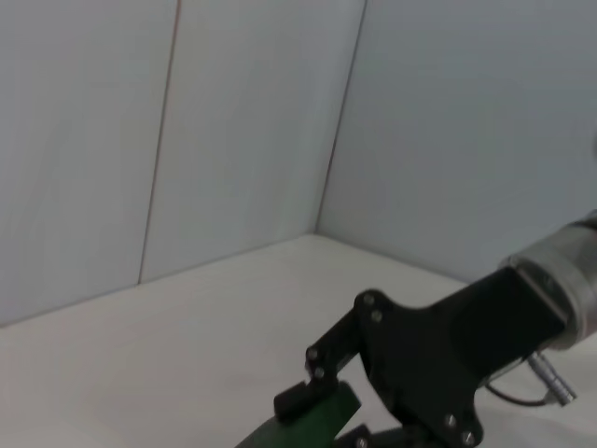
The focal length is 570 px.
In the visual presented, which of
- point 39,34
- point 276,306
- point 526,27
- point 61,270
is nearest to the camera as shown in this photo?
point 39,34

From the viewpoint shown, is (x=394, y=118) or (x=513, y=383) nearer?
(x=513, y=383)

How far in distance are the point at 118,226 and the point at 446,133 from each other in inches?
18.48

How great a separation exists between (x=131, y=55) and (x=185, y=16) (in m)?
0.066

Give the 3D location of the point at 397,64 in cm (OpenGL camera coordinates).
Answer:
(14.3, 21.9, -77.4)

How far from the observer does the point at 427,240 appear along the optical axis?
31.69 inches

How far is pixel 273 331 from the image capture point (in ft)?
1.657

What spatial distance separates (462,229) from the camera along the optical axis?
2.566 ft

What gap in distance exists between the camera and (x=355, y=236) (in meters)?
0.846

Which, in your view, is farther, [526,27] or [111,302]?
[526,27]

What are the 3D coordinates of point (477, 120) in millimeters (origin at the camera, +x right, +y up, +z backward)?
(241, 138, -747)

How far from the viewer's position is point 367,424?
39.5cm

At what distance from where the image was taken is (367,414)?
0.405 meters

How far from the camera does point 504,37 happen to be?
2.345ft

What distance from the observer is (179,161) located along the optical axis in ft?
1.718

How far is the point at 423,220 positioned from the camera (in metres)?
0.801

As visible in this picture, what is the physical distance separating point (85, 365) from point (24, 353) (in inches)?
1.68

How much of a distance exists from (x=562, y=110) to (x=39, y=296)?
618 millimetres

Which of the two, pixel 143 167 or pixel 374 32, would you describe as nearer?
pixel 143 167

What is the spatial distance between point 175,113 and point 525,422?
0.378 metres

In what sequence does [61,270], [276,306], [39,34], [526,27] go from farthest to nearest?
[526,27]
[276,306]
[61,270]
[39,34]

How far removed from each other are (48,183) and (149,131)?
0.331ft

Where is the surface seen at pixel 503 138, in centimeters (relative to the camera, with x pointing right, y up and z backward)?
(27.1, 11.3, -73.8)
